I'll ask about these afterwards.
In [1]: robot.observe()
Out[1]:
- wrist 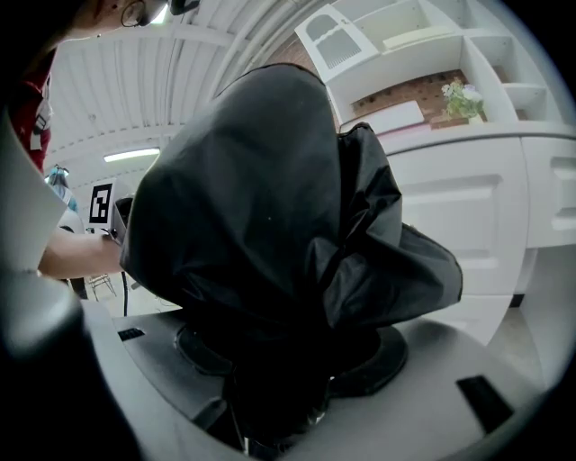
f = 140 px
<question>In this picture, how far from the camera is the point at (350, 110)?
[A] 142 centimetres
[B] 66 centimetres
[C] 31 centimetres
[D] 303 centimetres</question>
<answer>[B] 66 centimetres</answer>
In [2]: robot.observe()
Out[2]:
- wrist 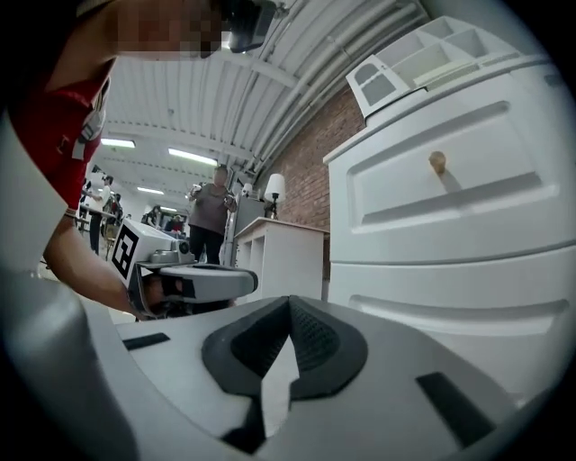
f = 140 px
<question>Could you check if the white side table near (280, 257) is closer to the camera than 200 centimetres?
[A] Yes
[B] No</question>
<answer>[A] Yes</answer>
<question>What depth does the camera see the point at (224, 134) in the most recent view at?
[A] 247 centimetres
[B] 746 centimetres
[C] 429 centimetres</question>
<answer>[A] 247 centimetres</answer>
